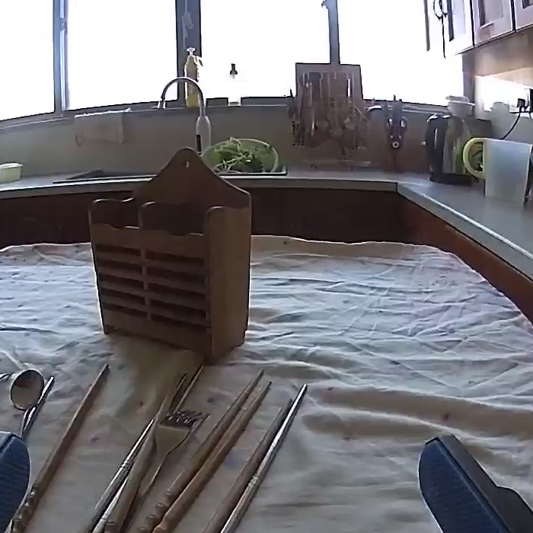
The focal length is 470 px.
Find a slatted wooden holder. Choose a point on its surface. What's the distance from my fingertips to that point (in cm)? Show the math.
Where the fingertips would meet: pixel (225, 429), depth ≈ 12.9 cm
Slatted wooden holder: pixel (173, 265), depth ≈ 41.1 cm
Forward = object depth - fingertip depth = 41.1 - 12.9 = 28.2 cm
Right of the fingertips ≈ -4.3 cm
Down from the fingertips ≈ -6.7 cm
Total distance = √(forward² + right² + down²) = √(28.2² + (-4.3)² + (-6.7)²) = 29.3 cm
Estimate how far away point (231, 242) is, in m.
0.412
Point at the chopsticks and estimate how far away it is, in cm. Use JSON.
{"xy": [181, 501], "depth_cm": 25.4}
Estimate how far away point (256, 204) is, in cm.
143.7
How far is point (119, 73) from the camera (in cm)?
205.5
